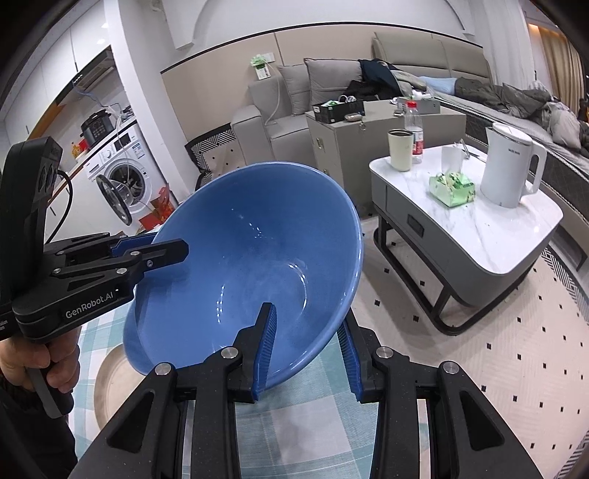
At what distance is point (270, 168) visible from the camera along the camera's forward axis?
0.17 m

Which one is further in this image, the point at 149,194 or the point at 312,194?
the point at 149,194

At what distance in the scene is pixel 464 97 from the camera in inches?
44.95

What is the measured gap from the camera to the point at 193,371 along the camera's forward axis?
69 mm

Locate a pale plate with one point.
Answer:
[110,380]

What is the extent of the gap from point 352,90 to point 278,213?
1.58 metres

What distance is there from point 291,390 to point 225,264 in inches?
6.59

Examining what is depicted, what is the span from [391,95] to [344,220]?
5.204 feet

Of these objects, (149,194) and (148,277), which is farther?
(149,194)

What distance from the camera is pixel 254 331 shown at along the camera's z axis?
9.1 cm

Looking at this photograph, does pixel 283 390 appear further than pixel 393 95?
No

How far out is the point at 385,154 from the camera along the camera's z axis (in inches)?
32.15

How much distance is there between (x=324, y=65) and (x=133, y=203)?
1.77 meters

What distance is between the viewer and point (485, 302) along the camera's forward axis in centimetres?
43.2

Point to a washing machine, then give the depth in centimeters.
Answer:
(122, 177), 122.1 centimeters

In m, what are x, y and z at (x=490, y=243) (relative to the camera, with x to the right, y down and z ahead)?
(0.437, -0.027, 0.400)

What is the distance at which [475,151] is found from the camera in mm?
720

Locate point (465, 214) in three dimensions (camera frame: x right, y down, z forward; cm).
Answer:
(42.4, -10.8, 48.1)

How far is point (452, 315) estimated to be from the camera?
644mm
